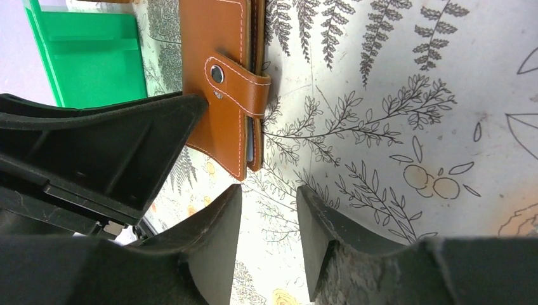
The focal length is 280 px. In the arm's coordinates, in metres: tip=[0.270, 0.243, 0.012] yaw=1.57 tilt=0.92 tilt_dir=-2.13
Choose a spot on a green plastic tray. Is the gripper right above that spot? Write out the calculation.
Green plastic tray: at (88, 47)
Going straight down, the gripper lands at: (289, 179)
Gap right in the picture ≈ -0.211 m
Gap up in the picture ≈ 0.066 m
Picture right, in the arm's axes = (cos(yaw), sin(yaw)) = (cos(1.57), sin(1.57)) = (0.001, 1.000)
Picture up, in the arm's axes = (-sin(yaw), cos(yaw)) = (-1.000, 0.001)
Move = gap right × picture right + gap up × picture up = -0.211 × (0.001, 1.000) + 0.066 × (-1.000, 0.001) = (-0.066, -0.211) m
New position = tip + move = (0.270, 0.243) + (-0.066, -0.211) = (0.204, 0.032) m
Distance to move = √((-0.066)² + (-0.211)²) = 0.221 m
Lined up (within 0.02 m)? 0.221 ≥ 0.02, so no
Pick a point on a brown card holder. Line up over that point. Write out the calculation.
Brown card holder: at (221, 25)
Going straight down, the gripper lands at: (289, 179)
Gap right in the picture ≈ -0.037 m
Gap up in the picture ≈ 0.081 m
Picture right, in the arm's axes = (cos(yaw), sin(yaw)) = (cos(1.57), sin(1.57)) = (0.001, 1.000)
Picture up, in the arm's axes = (-sin(yaw), cos(yaw)) = (-1.000, 0.001)
Move = gap right × picture right + gap up × picture up = -0.037 × (0.001, 1.000) + 0.081 × (-1.000, 0.001) = (-0.081, -0.037) m
New position = tip + move = (0.270, 0.243) + (-0.081, -0.037) = (0.189, 0.206) m
Distance to move = √((-0.081)² + (-0.037)²) = 0.089 m
Lined up already (within 0.02 m)? 0.089 ≥ 0.02, so no
